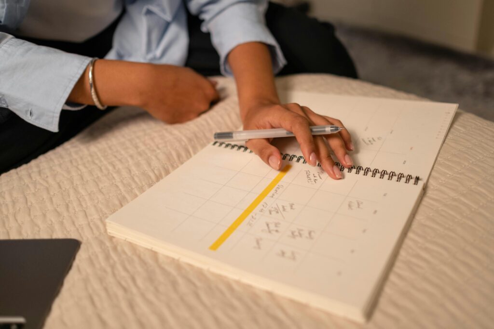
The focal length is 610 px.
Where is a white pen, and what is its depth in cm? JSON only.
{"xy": [270, 133], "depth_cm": 65.8}
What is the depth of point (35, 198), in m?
0.651
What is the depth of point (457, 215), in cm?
56.7
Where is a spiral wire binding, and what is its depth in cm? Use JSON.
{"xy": [342, 168], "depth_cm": 62.4}
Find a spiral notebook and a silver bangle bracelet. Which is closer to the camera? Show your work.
Spiral notebook: at (299, 205), depth ≈ 58.1 cm
Silver bangle bracelet: at (93, 86), depth ≈ 73.5 cm
Depths: 58.1 < 73.5
Closer to the camera: spiral notebook
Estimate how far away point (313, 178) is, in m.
0.614
